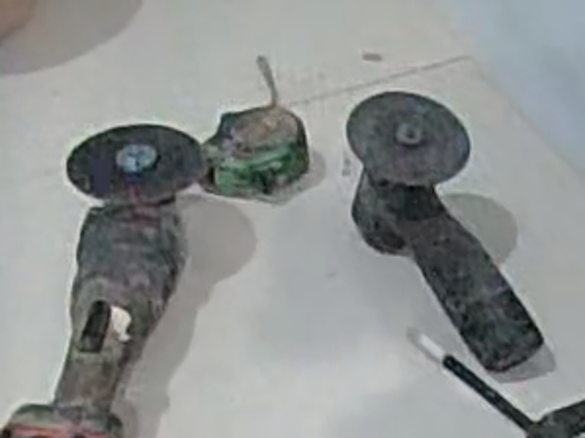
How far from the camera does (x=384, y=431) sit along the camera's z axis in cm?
88.7

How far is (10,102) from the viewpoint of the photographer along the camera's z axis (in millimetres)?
1197

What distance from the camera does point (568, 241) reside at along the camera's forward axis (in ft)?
3.364

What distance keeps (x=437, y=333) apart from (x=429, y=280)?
38 millimetres

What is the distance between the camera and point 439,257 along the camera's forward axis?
0.931 metres

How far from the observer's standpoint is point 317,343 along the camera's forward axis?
94.3 centimetres

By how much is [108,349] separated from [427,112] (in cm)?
28.3

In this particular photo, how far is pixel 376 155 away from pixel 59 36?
462mm

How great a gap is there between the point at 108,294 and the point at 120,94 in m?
0.366

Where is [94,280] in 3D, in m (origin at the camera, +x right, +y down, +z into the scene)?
(-0.134, 0.042, 0.887)

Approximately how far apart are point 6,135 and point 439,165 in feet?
1.493

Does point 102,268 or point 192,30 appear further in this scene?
point 192,30

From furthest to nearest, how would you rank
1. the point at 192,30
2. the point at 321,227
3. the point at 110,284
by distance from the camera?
the point at 192,30 > the point at 321,227 > the point at 110,284

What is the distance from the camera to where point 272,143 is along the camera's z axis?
103.6cm

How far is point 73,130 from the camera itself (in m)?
1.203

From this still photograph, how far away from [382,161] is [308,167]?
124mm

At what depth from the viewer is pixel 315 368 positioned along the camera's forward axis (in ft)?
3.038

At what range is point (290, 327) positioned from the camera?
959mm

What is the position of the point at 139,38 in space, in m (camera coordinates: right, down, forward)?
(-0.139, -0.165, 1.199)

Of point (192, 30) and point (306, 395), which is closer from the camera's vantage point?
point (306, 395)

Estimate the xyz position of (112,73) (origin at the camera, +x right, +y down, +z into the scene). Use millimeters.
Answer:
(-165, -134, 1205)

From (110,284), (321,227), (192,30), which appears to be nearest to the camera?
(110,284)

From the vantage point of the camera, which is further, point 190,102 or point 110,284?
point 190,102
